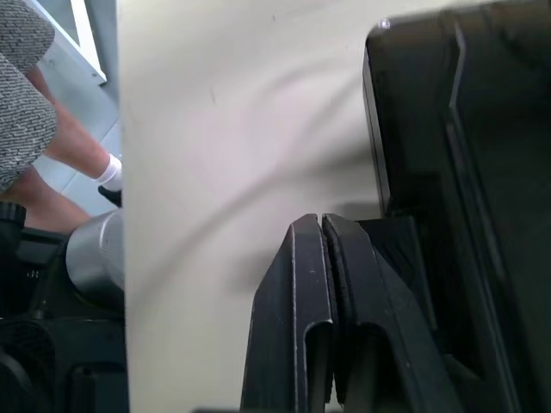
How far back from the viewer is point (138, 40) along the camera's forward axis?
0.200 m

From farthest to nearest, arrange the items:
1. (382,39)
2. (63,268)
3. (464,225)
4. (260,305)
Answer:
(63,268) > (382,39) > (464,225) > (260,305)

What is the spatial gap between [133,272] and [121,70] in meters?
0.121

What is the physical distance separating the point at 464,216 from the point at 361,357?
0.156 ft

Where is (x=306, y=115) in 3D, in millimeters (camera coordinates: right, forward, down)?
(16, 155, -41)

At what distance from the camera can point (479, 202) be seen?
3.35 inches

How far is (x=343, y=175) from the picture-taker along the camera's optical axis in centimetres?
13.9

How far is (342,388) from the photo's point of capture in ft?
0.211

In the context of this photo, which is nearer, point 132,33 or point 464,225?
point 464,225

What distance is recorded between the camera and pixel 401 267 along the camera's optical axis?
8.6cm

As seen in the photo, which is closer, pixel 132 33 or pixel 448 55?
pixel 448 55

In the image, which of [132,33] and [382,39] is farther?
[132,33]

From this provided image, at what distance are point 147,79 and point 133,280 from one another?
0.110 metres

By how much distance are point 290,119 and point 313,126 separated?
0.46 inches

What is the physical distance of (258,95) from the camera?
165 millimetres

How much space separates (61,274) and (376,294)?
0.943 feet

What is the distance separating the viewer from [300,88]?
162mm

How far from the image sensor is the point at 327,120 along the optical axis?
0.152 m

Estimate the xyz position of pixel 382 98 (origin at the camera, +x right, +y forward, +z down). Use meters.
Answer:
(0.035, 0.105, -0.033)

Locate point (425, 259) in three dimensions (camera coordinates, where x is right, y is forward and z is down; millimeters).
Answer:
(39, 86, 14)

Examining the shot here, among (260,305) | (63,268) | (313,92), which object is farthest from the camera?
(63,268)

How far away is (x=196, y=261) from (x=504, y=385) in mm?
106

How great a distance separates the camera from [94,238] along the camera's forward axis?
0.877 ft
